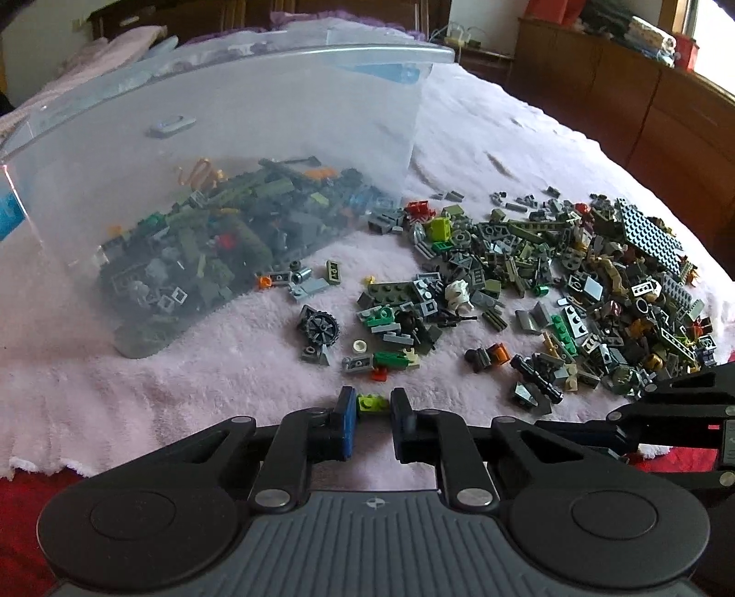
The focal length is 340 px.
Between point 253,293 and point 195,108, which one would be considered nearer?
point 195,108

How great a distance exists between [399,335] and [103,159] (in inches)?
6.76

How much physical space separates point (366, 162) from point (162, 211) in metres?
0.136

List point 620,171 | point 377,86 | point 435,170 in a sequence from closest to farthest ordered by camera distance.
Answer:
point 377,86
point 435,170
point 620,171

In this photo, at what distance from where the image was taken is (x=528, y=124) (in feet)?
1.832

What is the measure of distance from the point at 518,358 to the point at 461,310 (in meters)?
0.048

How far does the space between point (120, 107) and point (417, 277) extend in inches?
7.73

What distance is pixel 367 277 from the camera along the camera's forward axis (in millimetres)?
224

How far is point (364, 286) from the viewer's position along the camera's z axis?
8.67 inches

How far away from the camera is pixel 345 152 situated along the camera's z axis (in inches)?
7.62

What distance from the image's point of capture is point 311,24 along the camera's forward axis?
3.909ft

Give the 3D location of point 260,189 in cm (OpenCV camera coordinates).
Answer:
(-6.1, -6.6, 16.5)

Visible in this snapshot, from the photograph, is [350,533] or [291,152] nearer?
[350,533]

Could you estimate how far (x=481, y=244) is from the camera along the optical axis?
0.797 ft

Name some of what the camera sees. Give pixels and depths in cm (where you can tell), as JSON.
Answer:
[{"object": "clear plastic bin", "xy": [230, 115]}, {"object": "pink blanket", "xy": [184, 391], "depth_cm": 15.7}, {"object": "small lime-green brick", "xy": [373, 405], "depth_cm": 16.2}, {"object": "black toothed wheel", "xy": [320, 327], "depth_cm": 19.0}]

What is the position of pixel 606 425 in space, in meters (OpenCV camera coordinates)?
(0.110, 0.052, 0.133)

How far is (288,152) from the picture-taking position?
16.1 centimetres

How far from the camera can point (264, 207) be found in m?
0.176
